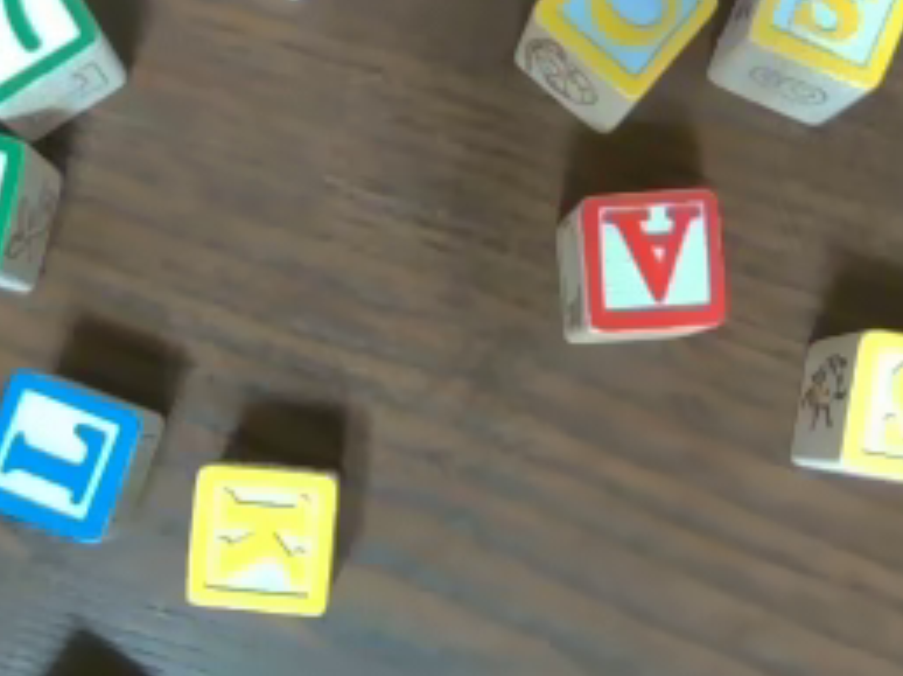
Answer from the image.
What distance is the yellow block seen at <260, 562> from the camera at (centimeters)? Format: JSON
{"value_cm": 24}
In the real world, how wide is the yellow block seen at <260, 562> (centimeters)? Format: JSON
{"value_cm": 3}
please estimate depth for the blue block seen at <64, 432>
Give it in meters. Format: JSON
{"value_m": 0.24}
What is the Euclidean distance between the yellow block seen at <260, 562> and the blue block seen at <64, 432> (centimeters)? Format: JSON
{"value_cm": 5}
